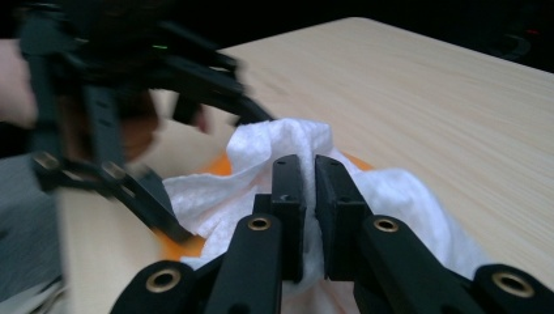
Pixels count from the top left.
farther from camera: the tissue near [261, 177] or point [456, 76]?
point [456, 76]

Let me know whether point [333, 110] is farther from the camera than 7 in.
yes

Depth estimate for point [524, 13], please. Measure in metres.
~1.430 m

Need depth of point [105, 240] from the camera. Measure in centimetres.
~21.4 cm

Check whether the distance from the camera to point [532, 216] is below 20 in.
yes

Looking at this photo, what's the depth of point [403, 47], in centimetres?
~48.4 cm

